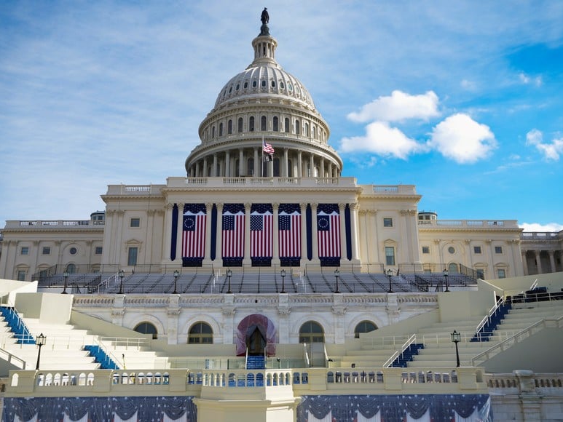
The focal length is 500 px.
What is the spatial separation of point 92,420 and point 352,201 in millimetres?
47369

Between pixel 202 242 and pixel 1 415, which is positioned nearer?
pixel 1 415

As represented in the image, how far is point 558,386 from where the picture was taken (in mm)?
21336

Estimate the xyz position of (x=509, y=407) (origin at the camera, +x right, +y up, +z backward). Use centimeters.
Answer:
(941, -814, -2080)

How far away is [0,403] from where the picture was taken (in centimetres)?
1921

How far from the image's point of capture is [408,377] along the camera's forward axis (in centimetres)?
2021

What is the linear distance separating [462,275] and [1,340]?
142 ft

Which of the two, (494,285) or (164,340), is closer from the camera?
(164,340)

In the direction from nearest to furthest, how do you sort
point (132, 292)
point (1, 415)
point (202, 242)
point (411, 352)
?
1. point (1, 415)
2. point (411, 352)
3. point (132, 292)
4. point (202, 242)

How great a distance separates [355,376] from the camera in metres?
20.2

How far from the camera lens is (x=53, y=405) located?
62.8ft

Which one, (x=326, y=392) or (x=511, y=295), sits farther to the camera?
(x=511, y=295)

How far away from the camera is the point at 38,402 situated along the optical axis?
19.1 metres

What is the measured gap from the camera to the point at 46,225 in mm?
77997

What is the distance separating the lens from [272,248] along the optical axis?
199ft

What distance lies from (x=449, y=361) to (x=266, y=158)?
1938 inches

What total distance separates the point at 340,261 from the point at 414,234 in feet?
38.0

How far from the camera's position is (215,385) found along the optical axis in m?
18.5

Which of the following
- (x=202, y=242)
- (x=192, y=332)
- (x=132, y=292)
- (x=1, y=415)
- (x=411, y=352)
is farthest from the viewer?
(x=202, y=242)

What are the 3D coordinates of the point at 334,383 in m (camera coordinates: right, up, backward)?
(2.11, -6.88, -19.85)

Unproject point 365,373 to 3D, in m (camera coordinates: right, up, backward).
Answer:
(3.42, -6.66, -20.46)

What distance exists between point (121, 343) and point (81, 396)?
1662 centimetres

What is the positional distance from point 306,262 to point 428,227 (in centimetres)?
2459
